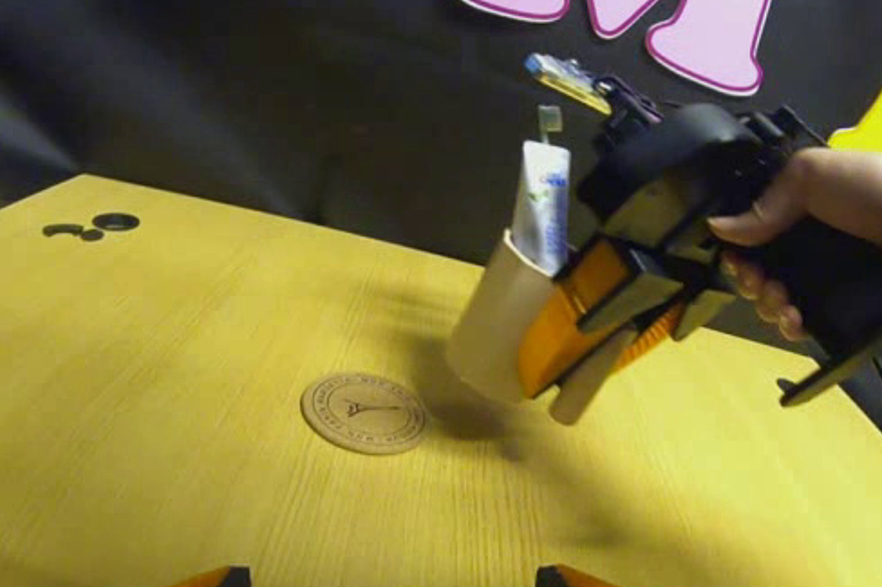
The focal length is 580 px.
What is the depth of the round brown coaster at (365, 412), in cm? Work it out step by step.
Actual span ≈ 8.7 cm
Edge pixels: (300, 403), (428, 424)
Span in pixels = √((428 - 300)² + (424 - 403)²) = 130 px
Distance = focal length × actual span / span in pixels = 580 × 8.7 / 130 = 38.8 cm
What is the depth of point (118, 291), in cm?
44.0
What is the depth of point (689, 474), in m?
0.387
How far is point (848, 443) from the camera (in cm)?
50.2
